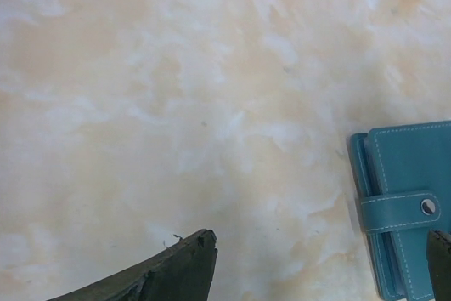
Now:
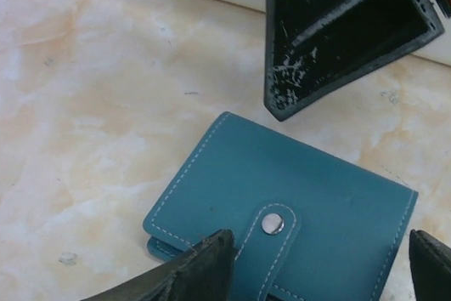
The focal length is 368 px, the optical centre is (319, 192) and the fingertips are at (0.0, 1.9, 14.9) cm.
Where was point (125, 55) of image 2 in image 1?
[438, 44]
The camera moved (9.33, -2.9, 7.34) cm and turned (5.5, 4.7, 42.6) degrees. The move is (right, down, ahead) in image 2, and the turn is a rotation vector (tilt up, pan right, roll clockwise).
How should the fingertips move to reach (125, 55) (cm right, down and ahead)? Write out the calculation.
In image 1: (438, 44)
Lens distortion: small
Corrected for the turn = (438, 44) rotated by (-5.5, -4.7, -42.6) degrees = (292, 54)
Parallax in x = 292 − 125 = 167 px
Pixels from centre = 292 − 319 = -27 px
Depth = (focal length × move right − pixels from centre × move ahead) ÷ parallax = (368 × 9.33 − (-27) × 7.34) ÷ 167 = (3433.44 − (-198.18)) ÷ 167 = 3631.62 ÷ 167 = 21.7 cm
Right of the camera ≈ -11.6 cm
Down from the camera ≈ -8.1 cm
From the fingertips = (right, down, depth) − fingertips = (-11.6, -8.1, 21.7) − (0.0, 1.9, 14.9) = (-11.6, -10.0, 6.8) cm
Between the fingers? no
